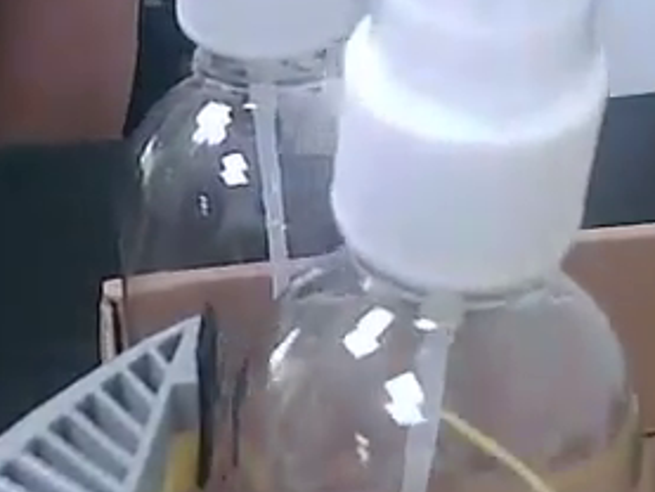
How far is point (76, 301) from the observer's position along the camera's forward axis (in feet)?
0.96

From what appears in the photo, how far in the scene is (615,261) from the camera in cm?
22.2

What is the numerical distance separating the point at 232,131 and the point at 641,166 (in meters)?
0.27

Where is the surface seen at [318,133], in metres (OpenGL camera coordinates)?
(-0.001, 0.015, -0.141)

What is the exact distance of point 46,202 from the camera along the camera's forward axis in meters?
0.34

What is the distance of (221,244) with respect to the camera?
0.15 m

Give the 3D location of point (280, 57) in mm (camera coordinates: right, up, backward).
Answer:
(-6, 24, -134)

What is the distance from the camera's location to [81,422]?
0.10 meters

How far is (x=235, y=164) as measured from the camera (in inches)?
5.72

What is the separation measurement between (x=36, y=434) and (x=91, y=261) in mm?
212

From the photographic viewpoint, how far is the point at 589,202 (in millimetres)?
355

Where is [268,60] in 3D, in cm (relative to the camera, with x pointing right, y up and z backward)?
(-0.8, 2.4, -13.5)

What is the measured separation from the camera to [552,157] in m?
0.10

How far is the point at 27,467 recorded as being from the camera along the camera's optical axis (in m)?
0.10
